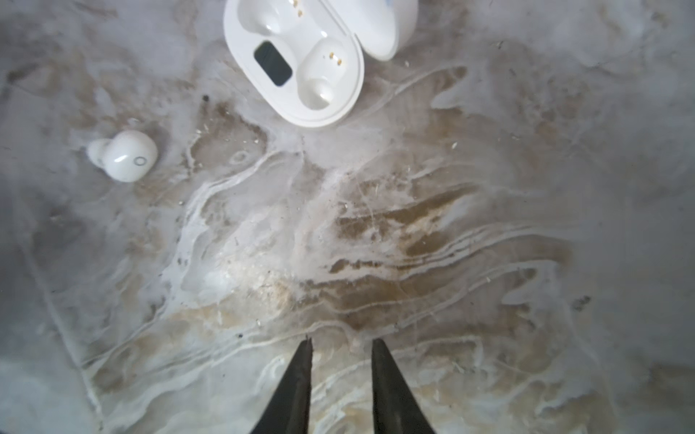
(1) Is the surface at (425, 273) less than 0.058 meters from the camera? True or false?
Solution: False
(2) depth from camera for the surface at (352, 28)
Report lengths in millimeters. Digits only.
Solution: 92
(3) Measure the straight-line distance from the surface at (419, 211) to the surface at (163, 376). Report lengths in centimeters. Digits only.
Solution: 14.9
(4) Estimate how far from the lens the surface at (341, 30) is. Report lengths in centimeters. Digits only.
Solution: 9.2
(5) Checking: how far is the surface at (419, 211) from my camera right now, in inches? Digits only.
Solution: 4.5
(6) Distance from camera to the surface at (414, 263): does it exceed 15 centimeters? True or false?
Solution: False
